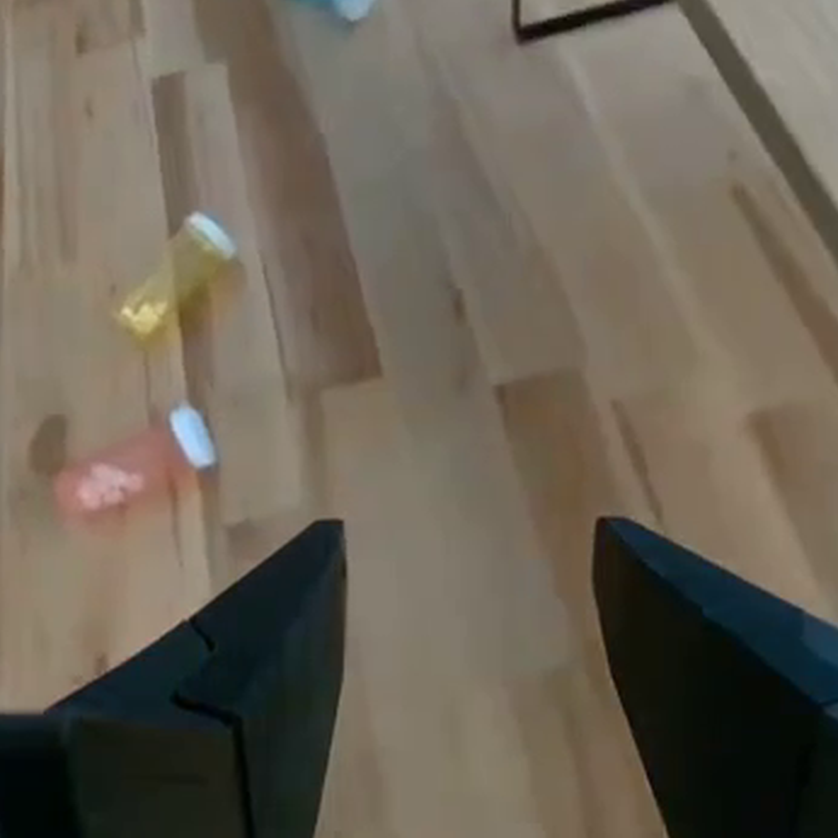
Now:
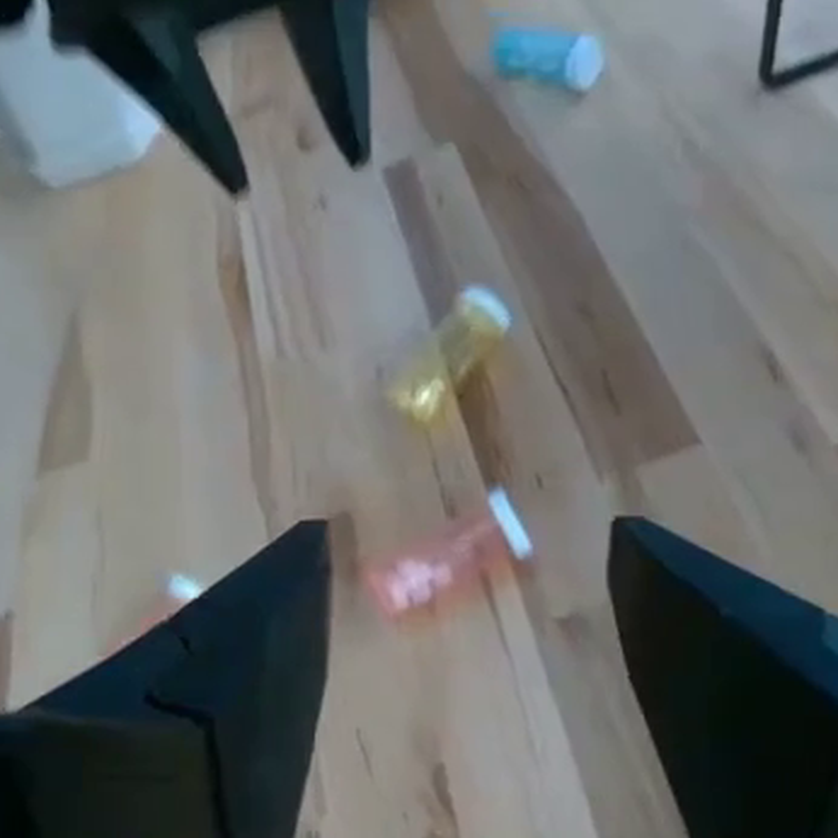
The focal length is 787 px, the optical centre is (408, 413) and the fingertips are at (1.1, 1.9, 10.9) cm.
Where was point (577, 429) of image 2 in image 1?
[278, 355]
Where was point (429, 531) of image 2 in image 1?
[130, 441]
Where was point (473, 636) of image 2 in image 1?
[152, 538]
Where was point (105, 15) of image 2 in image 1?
out of view
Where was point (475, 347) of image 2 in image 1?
[199, 270]
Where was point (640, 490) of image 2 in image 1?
[322, 415]
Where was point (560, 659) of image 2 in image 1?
[222, 562]
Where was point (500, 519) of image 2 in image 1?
[178, 434]
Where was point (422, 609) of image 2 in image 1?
[112, 511]
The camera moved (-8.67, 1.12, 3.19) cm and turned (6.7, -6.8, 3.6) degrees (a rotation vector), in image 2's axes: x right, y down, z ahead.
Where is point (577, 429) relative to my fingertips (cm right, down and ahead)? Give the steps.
Same point in image 1: (278, 355)
Lens distortion: small
Without the rotation = (278, 355) rotated by (-6.7, 6.8, -3.6) degrees = (372, 453)
Shift in x = 372 − 577 = -205 px
Pixels from centre = 372 − 408 = -36 px
Depth = (focal length × move right − pixels from centre × move ahead) ÷ shift = (787 × (-8.67) − (-36) × 3.19) ÷ (-205) = (-6823.29 − (-114.84)) ÷ (-205) = -6708.45 ÷ (-205) = 32.7 cm
Right of the camera = (x − centre x) × depth ÷ focal length = (577 − 408) × 32.7 ÷ 787 = 7.0 cm
Down from the camera = (y − centre y) × depth ÷ focal length = (429 − 413) × 32.7 ÷ 787 = 0.7 cm
Offset = (right, down, depth) − fingertips = (7.0, 0.7, 32.7) − (1.1, 1.9, 10.9) = (5.9, -1.2, 21.8) cm
Between the fingers? no
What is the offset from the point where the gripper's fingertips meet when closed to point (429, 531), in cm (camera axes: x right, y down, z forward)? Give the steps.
Same point in image 1: (130, 441)
Lens distortion: small
Without the rotation = (130, 441) rotated by (-6.7, 6.8, -3.6) degrees = (234, 546)
Shift in x = 234 − 429 = -195 px
Pixels from centre = 234 − 408 = -174 px
Depth = (focal length × move right − pixels from centre × move ahead) ÷ shift = (787 × (-8.67) − (-174) × 3.19) ÷ (-195) = (-6823.29 − (-555.06)) ÷ (-195) = -6268.23 ÷ (-195) = 32.1 cm
Right of the camera = (x − centre x) × depth ÷ focal length = (429 − 408) × 32.1 ÷ 787 = 0.9 cm
Down from the camera = (y − centre y) × depth ÷ focal length = (531 − 413) × 32.1 ÷ 787 = 4.8 cm
Offset = (right, down, depth) − fingertips = (0.9, 4.8, 32.1) − (1.1, 1.9, 10.9) = (-0.2, 2.9, 21.2) cm
Between the fingers? no
